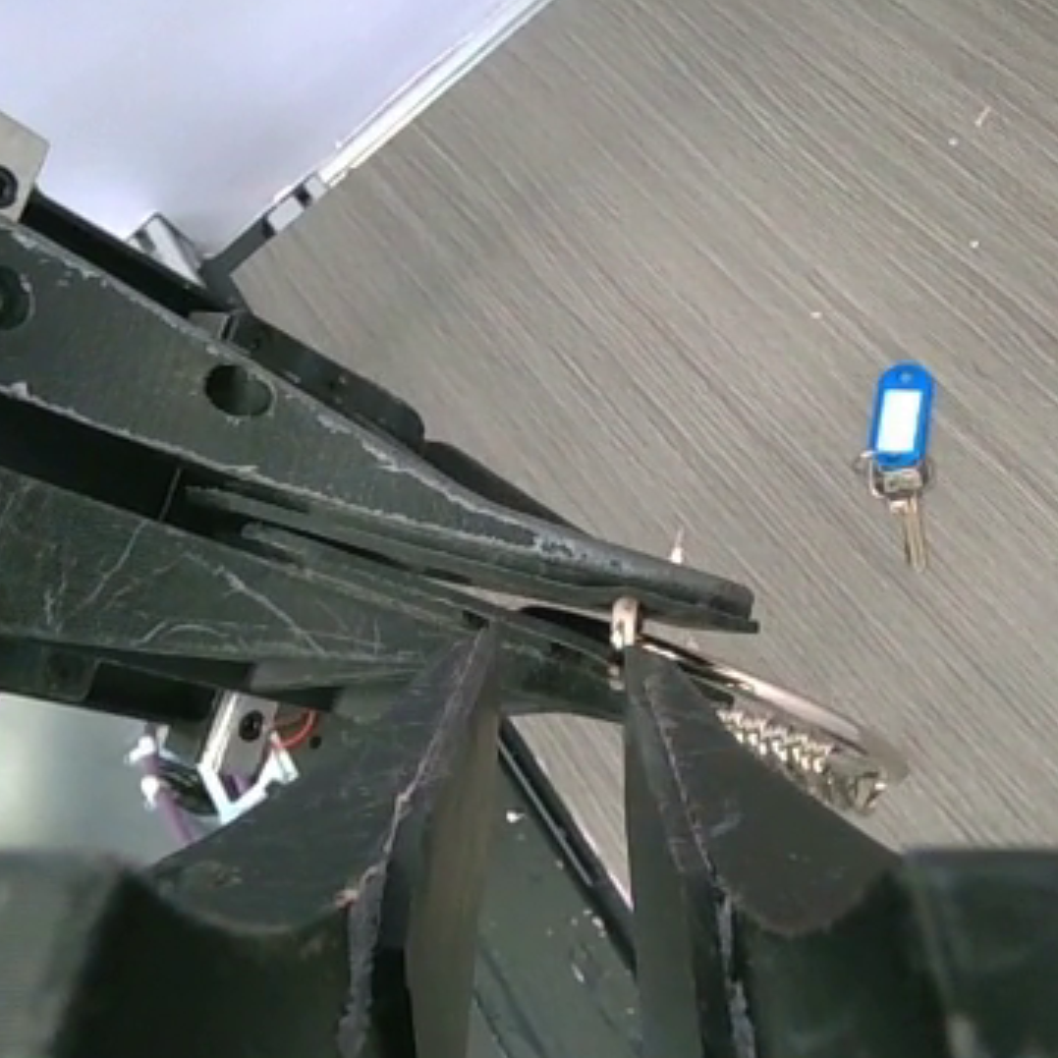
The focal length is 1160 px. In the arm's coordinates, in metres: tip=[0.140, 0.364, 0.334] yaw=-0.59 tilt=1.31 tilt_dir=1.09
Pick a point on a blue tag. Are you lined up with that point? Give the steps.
Blue tag: at (903, 405)
Going straight down, the gripper lands at: (898, 913)
Gap right in the image ≈ 0.024 m
Gap up in the image ≈ 0.200 m
Image right, in the arm's axes = (cos(yaw), sin(yaw)) = (cos(-0.59), sin(-0.59)) = (0.831, -0.556)
Image up, in the arm's axes = (-sin(yaw), cos(yaw)) = (0.556, 0.831)
Move = gap right · image right + gap up · image up = 0.024 · (0.831, -0.556) + 0.200 · (0.556, 0.831) = (0.131, 0.153) m
New position = tip + move = (0.140, 0.364) + (0.131, 0.153) = (0.271, 0.517) m
Distance to move = √(0.131² + 0.153²) = 0.201 m
Lined up (within 0.02 m)? 0.201 ≥ 0.02, so no
